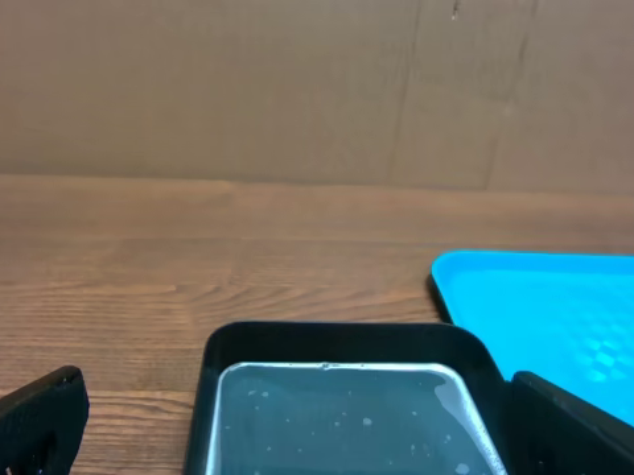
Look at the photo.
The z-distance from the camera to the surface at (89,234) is 46.0 cm.
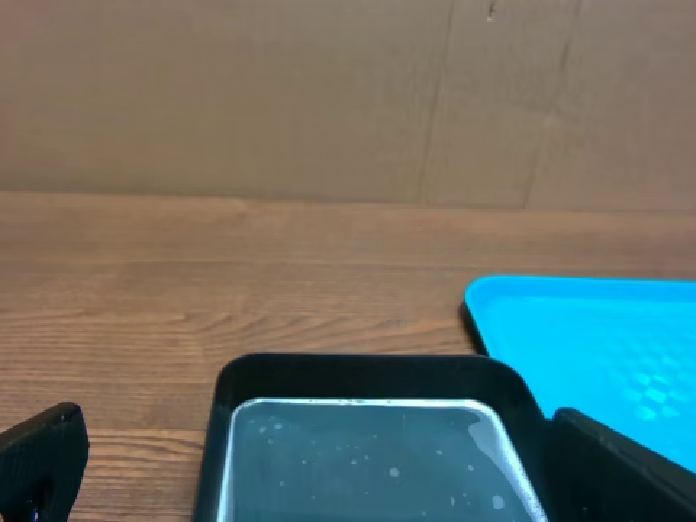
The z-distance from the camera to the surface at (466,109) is 58.5 cm.
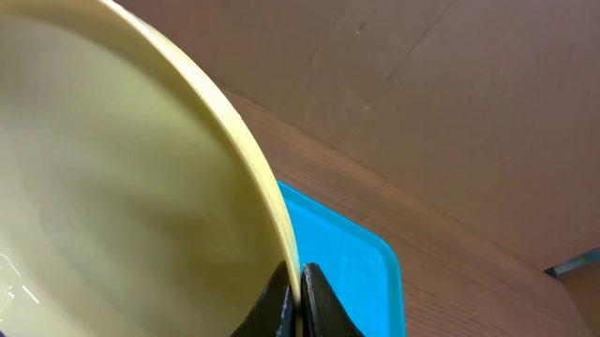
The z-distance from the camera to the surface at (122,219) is 12.3 cm.
